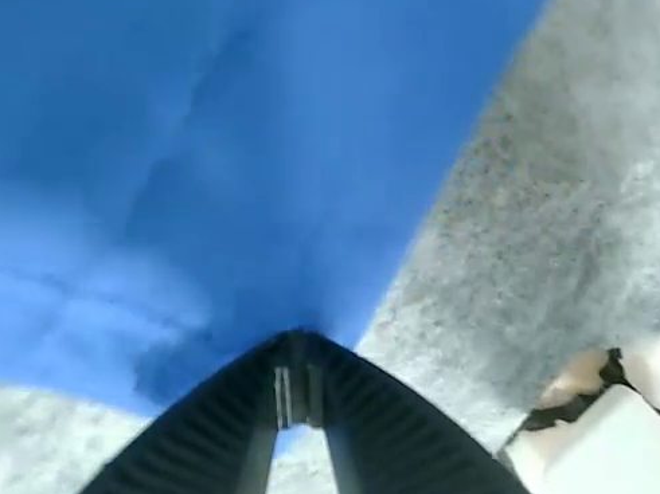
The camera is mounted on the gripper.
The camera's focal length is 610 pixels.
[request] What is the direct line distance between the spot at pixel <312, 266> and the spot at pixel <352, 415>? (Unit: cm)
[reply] Around 4.1 cm, point to point.
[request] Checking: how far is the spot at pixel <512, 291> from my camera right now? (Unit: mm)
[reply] The camera is 172 mm from the spot at pixel <512, 291>.
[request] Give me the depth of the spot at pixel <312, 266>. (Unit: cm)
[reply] 13.8 cm from the camera.
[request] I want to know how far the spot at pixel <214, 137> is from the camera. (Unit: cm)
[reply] About 11.9 cm.
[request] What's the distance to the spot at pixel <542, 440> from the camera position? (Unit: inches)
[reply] Roughly 8.2 in.
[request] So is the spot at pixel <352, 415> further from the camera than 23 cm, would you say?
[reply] no
